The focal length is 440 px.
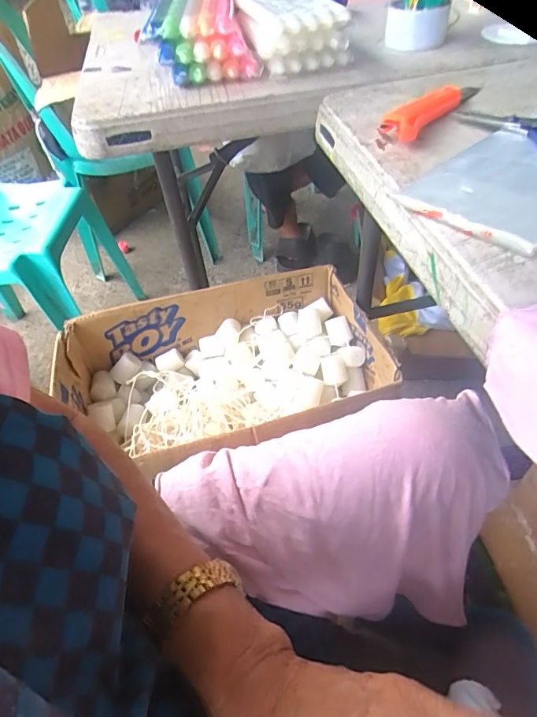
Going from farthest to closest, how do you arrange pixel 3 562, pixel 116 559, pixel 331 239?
pixel 331 239 > pixel 116 559 > pixel 3 562

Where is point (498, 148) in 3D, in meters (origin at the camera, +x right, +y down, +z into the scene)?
(0.196, -0.179, 0.375)

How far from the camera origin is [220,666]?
0.192m

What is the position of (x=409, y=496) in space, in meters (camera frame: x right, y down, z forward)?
(0.103, 0.100, 0.318)

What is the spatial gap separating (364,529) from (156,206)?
6.150 ft

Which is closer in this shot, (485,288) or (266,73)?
(485,288)

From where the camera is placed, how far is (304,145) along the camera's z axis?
1.028 meters

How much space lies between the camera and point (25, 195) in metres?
1.210

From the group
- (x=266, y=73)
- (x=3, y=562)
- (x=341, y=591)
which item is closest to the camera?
(x=3, y=562)

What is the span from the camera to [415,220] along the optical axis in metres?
0.351

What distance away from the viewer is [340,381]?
2.241 ft

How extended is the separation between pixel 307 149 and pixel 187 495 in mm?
945

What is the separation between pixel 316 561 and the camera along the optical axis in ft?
1.047

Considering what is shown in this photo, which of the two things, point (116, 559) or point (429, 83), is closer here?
point (116, 559)

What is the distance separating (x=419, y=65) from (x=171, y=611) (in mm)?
667

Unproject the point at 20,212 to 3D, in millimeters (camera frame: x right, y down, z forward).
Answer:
(-685, -404, 1212)

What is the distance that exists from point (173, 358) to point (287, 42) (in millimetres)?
496

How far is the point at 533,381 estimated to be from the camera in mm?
243

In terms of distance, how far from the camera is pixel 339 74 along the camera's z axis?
1.890 feet

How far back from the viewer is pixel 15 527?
0.141m

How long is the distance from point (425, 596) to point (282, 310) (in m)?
0.495

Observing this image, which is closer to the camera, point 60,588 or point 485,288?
point 60,588

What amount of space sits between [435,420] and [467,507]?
0.072 m
